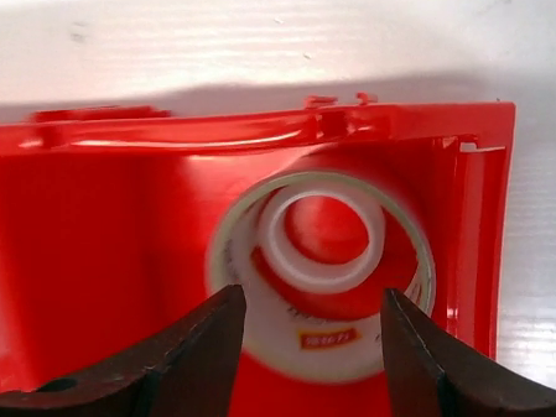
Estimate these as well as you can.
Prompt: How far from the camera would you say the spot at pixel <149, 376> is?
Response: Around 8.0 centimetres.

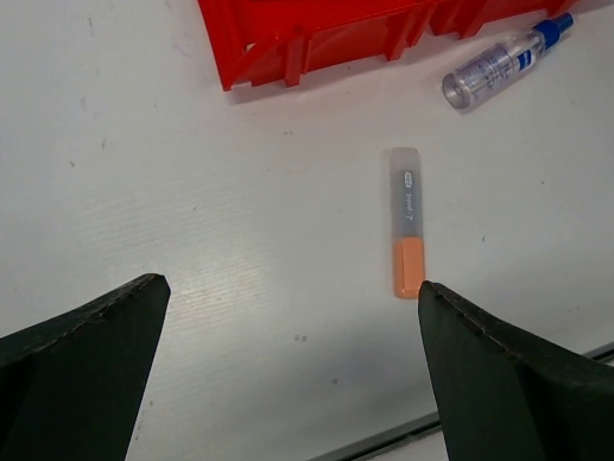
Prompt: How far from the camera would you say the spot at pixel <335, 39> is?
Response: Around 34.3 centimetres.

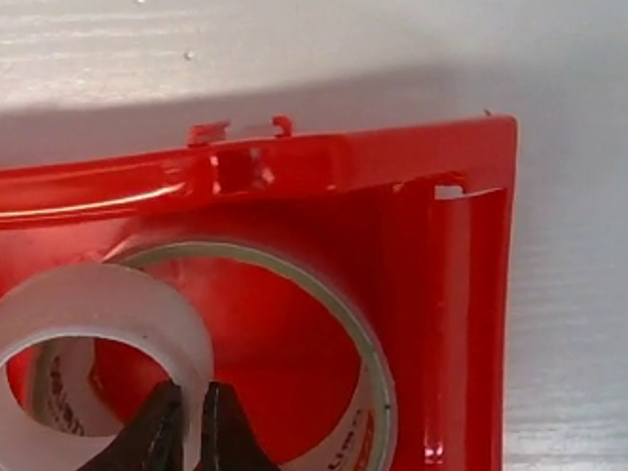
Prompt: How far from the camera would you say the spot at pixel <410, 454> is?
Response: Around 17.4 centimetres.

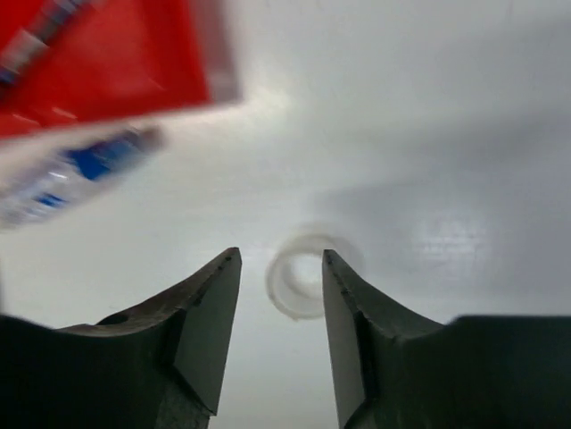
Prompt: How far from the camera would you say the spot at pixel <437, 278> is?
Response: Around 22.2 centimetres.

